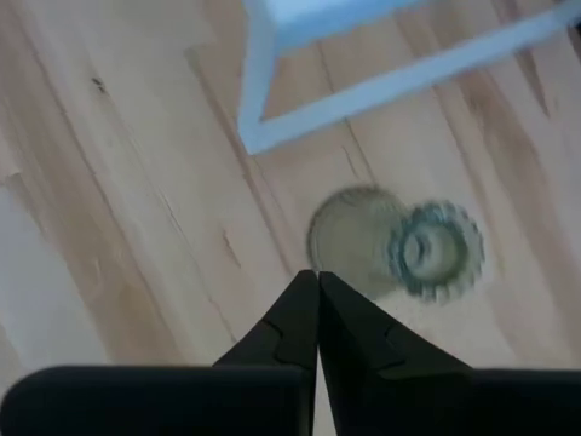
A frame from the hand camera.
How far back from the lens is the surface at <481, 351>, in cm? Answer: 25.7 cm
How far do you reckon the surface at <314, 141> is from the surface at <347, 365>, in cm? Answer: 18.5 cm
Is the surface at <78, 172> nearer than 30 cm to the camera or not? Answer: yes
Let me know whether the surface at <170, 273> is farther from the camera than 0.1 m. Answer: yes
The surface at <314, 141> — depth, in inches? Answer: 9.5 in
